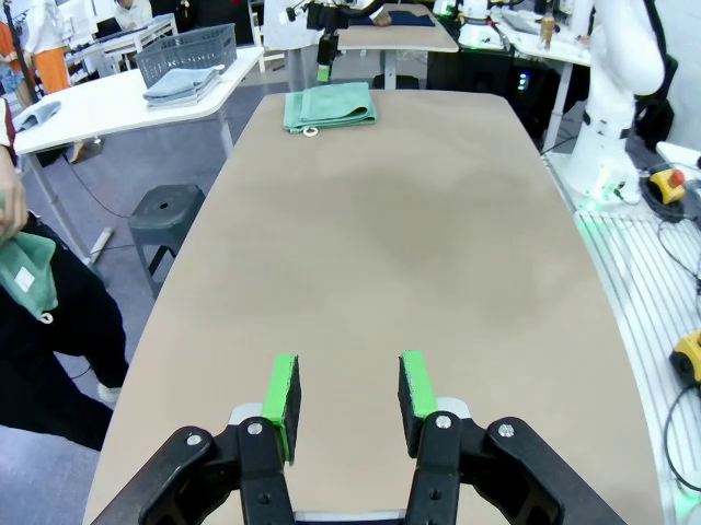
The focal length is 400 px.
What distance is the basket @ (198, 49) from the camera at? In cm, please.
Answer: Looks like 102.6 centimetres.
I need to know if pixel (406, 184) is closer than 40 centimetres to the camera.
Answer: No.
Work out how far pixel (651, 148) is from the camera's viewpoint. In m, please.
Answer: It's about 2.467 metres away.
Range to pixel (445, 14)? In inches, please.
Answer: Somewhere near 74.3 inches.
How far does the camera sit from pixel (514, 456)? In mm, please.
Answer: I'd say 86 millimetres.
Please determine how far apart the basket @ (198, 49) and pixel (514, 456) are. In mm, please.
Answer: Around 1284 millimetres, point to point.
